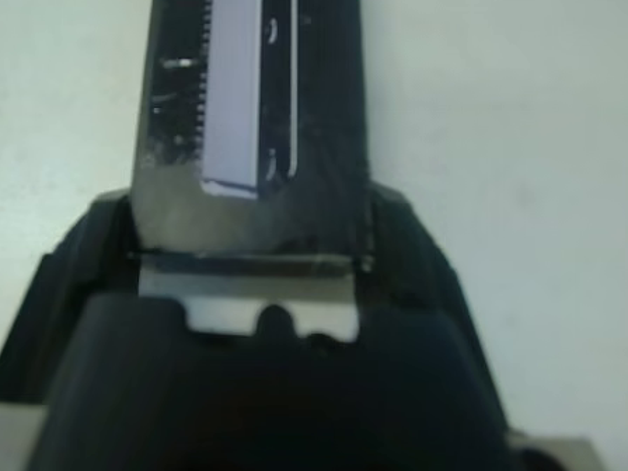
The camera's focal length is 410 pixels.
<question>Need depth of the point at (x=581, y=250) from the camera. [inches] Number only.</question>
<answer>4.7</answer>
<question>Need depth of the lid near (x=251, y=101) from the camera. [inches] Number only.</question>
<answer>3.7</answer>
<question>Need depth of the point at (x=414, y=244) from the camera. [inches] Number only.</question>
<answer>3.4</answer>
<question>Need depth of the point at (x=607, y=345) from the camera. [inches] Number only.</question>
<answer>4.5</answer>
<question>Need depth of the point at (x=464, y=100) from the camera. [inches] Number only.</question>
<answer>5.1</answer>
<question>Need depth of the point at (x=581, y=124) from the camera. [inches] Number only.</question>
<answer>5.2</answer>
